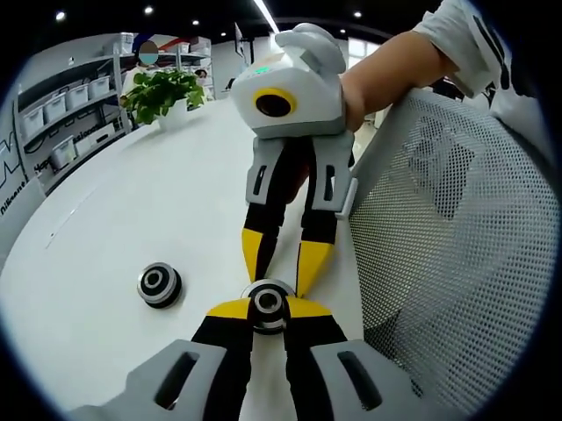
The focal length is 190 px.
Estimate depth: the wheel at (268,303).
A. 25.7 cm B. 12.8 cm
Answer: B
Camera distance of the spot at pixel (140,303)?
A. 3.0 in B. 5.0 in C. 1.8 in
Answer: B
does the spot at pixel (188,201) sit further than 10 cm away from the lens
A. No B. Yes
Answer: B
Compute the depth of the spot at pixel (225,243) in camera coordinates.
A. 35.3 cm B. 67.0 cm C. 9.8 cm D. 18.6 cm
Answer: D
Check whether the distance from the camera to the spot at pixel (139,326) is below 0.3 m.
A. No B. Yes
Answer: B
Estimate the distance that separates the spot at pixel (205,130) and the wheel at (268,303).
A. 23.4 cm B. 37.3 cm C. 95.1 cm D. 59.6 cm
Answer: D
